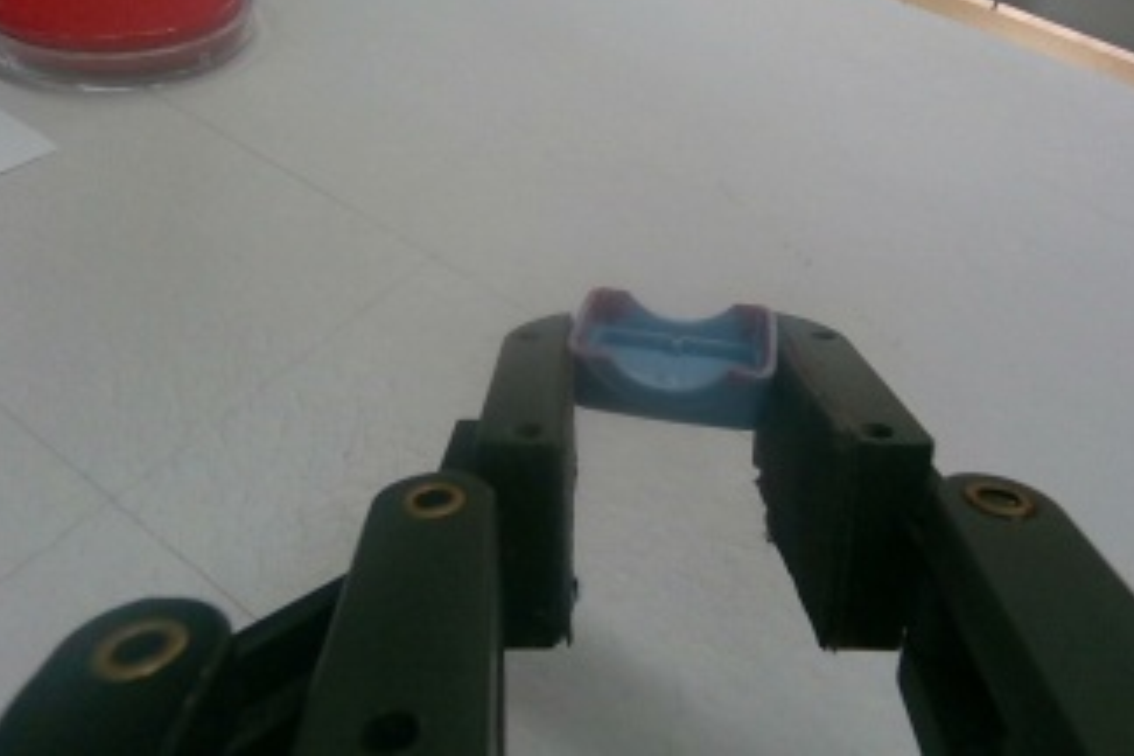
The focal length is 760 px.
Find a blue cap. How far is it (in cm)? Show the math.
Pixel: (673, 351)
Edge pixels: (573, 346), (775, 370)
Size in pixels = √((775 − 573)² + (370 − 346)²) = 203 px
Real size ≈ 2.2 cm
Distance = focal length × real size ÷ size in pixels = 760 × 2.2 ÷ 203 = 8.2 cm
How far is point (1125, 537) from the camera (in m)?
0.174
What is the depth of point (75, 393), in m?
0.156
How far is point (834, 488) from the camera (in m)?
0.070
